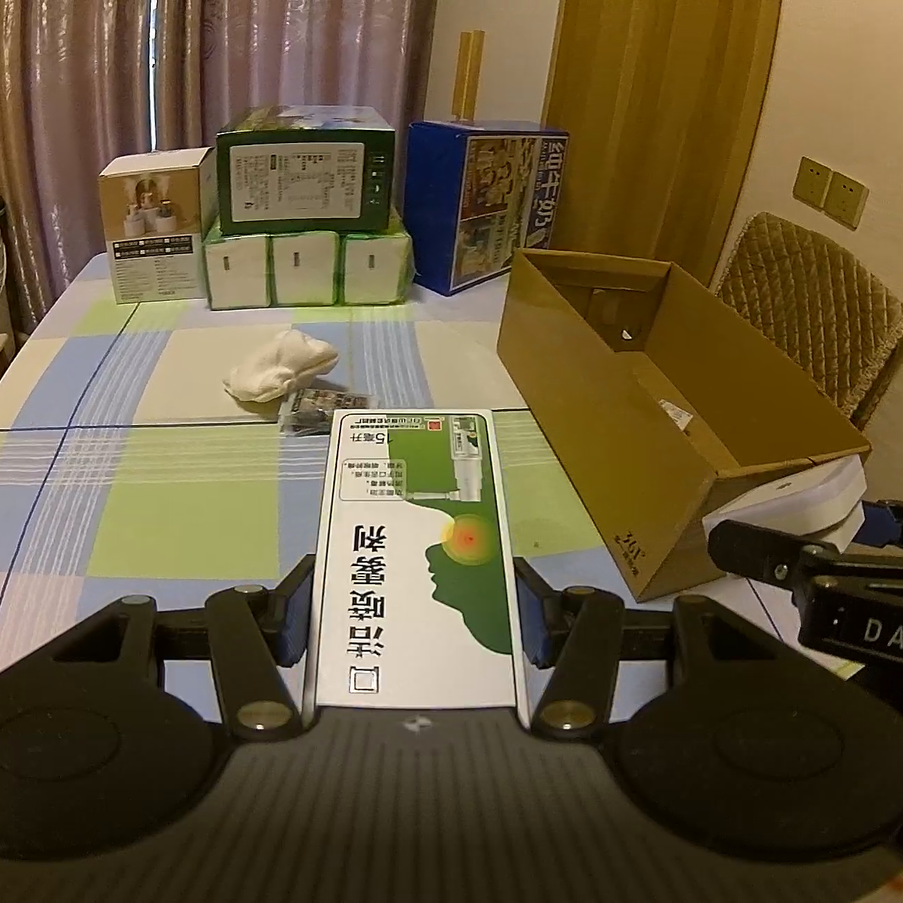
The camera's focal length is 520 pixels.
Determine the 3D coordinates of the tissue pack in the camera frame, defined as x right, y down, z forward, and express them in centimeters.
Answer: (-13.4, -20.8, 58.3)
